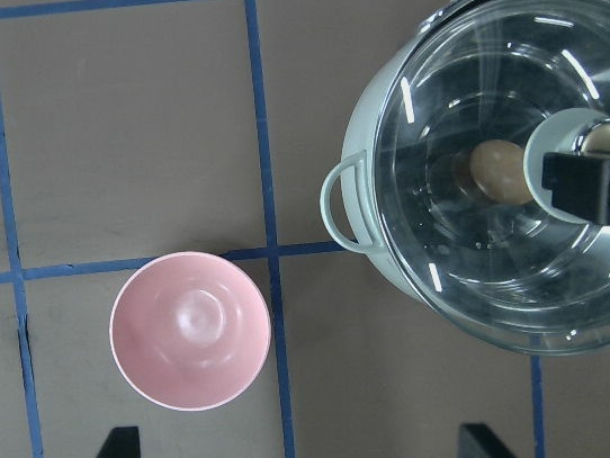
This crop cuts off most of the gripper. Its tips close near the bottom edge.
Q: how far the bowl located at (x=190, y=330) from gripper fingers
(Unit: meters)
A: 0.327 meters
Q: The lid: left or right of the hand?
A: Right
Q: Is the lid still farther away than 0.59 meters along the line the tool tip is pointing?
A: Nope
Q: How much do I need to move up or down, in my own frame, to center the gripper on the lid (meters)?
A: 0.182 meters up
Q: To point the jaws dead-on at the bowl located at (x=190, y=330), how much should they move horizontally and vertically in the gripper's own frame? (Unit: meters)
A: 0.072 meters left, 0.050 meters down
